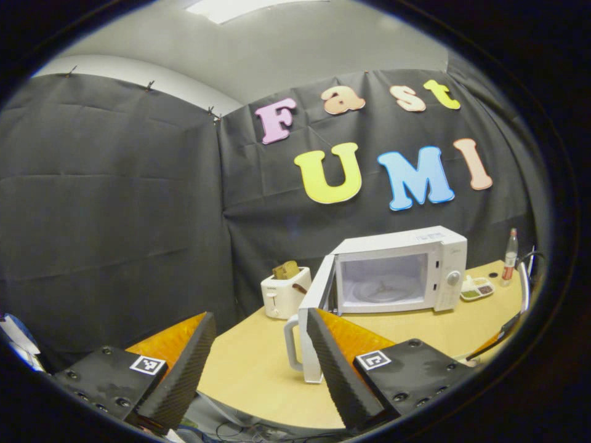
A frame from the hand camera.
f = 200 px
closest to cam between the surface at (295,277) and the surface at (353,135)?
the surface at (295,277)
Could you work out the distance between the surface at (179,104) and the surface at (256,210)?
1.036 m
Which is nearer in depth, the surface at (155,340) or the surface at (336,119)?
the surface at (155,340)
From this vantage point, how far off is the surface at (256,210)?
1.104 m
